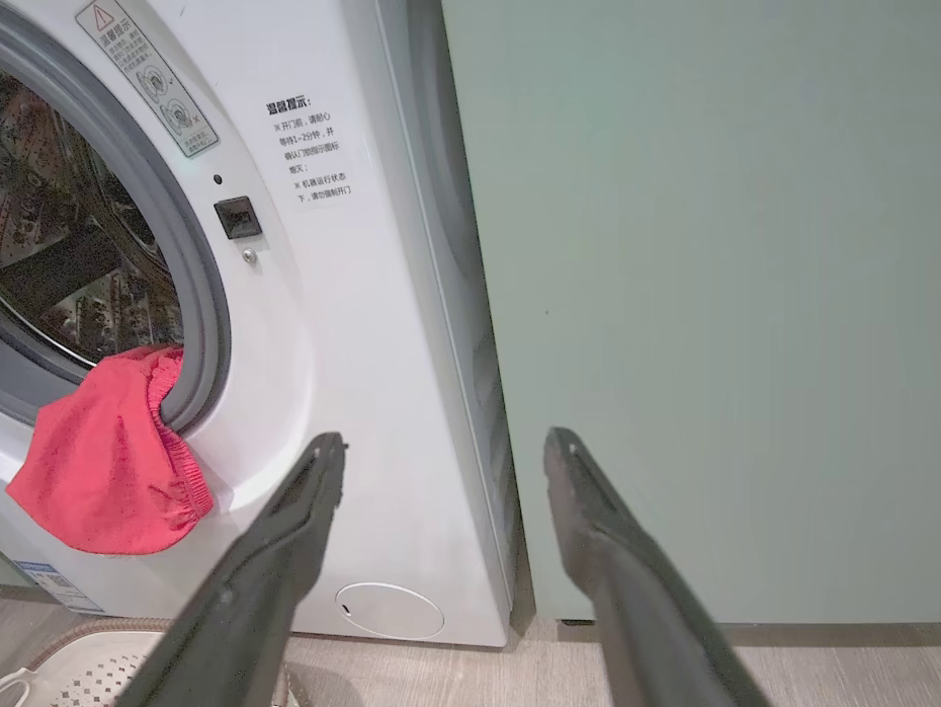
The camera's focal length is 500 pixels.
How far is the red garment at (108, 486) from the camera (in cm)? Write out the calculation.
Actual size ≈ 15.3 cm
Endpoints: (85, 377), (122, 553)
Size in pixels = √((122 - 85)² + (553 - 377)²) = 180 px
Distance = focal length · actual size / size in pixels = 500 · 15.3 / 180 = 42.5 cm
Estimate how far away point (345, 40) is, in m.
0.21
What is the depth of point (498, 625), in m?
0.49
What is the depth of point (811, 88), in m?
0.20
